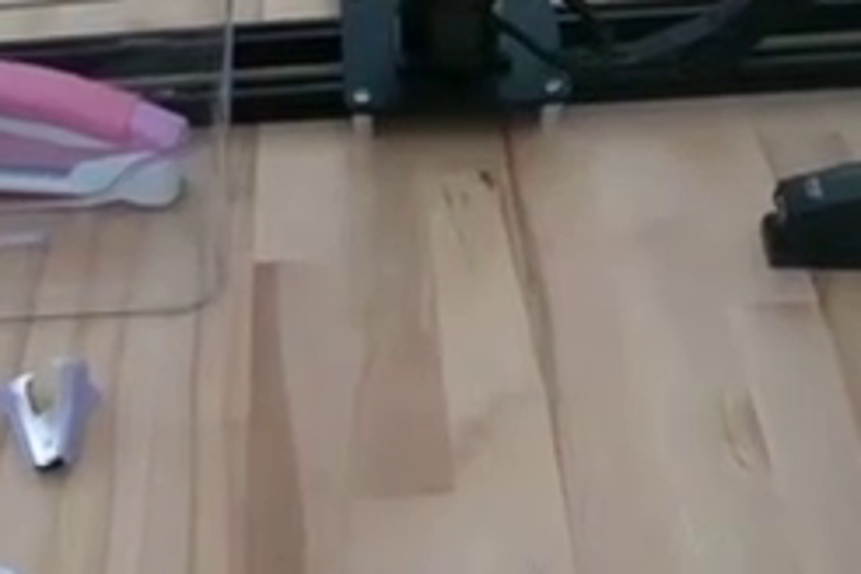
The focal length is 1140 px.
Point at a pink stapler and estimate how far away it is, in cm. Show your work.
Position in the image: (19, 131)
Endpoints: (28, 193), (37, 67)
Apparent size = sqrt((37 - 28)**2 + (193 - 67)**2) = 126 px
Physical size ~ 6.7 cm
Distance = focal length * physical size / apparent size = 1140 * 6.7 / 126 = 60.6 cm
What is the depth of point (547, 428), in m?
0.518
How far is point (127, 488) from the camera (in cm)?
51.6
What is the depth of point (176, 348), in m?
0.566
